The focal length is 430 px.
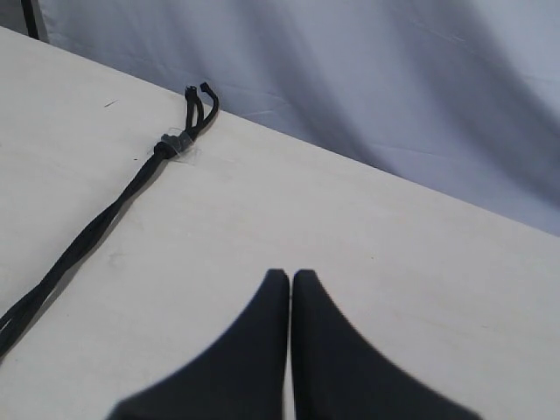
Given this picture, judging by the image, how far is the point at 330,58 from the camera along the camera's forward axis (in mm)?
876

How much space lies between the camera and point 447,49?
2.560 feet

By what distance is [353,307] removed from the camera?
17.28 inches

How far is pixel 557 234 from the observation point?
88.1cm

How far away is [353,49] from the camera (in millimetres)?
849

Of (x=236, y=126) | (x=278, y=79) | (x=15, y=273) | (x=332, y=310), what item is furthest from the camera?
(x=278, y=79)

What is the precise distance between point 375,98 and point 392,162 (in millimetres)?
145

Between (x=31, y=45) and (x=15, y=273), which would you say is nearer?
(x=15, y=273)

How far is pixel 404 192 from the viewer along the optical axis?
57.8 centimetres

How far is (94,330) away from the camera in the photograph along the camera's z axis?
37.4cm

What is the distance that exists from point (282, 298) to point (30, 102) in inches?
22.89

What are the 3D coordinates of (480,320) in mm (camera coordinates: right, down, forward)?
(213, 135, 459)

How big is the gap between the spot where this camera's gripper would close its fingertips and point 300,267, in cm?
34.4

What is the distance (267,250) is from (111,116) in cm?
28.4

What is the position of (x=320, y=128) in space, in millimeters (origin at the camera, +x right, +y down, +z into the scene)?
(93, -144, 966)

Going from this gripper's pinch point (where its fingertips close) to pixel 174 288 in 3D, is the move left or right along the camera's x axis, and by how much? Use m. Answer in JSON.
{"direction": "left", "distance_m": 0.102}

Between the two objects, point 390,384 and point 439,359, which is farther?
point 439,359

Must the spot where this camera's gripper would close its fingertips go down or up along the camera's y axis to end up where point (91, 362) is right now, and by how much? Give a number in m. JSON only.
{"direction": "down", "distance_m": 0.105}

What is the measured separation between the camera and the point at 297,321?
0.319 feet

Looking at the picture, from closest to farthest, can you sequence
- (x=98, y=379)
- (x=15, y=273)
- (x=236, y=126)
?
(x=98, y=379), (x=15, y=273), (x=236, y=126)

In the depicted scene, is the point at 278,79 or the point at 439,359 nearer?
the point at 439,359

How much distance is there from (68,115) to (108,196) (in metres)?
0.155

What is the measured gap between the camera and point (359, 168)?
596 mm

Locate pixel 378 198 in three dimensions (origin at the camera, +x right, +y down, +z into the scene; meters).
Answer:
(0.129, 0.007, 0.561)

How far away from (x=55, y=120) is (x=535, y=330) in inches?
24.00

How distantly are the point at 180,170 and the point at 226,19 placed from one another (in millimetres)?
514

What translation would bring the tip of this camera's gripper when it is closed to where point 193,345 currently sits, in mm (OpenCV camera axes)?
(-77, 100, 261)
